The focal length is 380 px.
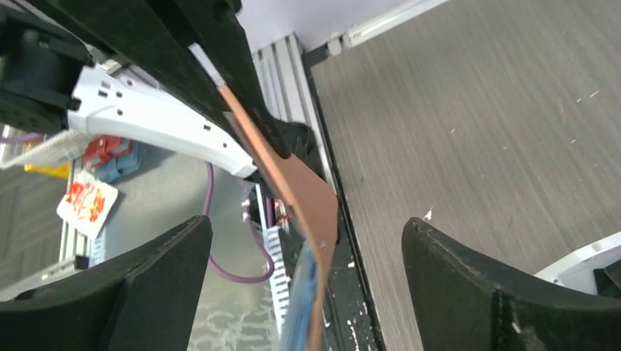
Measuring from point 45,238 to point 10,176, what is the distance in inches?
30.45

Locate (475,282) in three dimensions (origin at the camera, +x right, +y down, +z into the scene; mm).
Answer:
(36, 23, 82)

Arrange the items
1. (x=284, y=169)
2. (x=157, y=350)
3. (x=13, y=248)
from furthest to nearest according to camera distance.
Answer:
(x=13, y=248) > (x=284, y=169) > (x=157, y=350)

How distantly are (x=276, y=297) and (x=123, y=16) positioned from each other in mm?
463

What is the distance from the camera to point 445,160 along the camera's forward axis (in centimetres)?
50.2

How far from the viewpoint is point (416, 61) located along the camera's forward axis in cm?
57.7

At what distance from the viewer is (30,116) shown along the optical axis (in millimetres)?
349

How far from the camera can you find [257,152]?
159mm

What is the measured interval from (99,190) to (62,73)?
467 mm

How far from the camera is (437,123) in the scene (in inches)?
20.71

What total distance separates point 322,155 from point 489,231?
0.252 meters

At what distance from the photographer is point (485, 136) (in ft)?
1.612

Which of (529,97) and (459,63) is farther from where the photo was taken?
(459,63)

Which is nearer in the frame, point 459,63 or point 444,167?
point 444,167

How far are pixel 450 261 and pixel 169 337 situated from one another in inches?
3.08

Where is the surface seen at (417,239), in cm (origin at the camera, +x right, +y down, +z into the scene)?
(3.5, 2.1, 12.4)

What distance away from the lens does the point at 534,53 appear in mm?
504

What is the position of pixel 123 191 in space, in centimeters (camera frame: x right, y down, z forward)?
(-36.6, 3.2, 74.6)

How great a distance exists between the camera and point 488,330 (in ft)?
0.250

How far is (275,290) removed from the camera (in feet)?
1.752

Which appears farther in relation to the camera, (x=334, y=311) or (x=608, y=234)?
(x=334, y=311)

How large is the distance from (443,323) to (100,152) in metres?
0.793

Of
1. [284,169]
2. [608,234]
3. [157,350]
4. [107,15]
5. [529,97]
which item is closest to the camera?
[157,350]
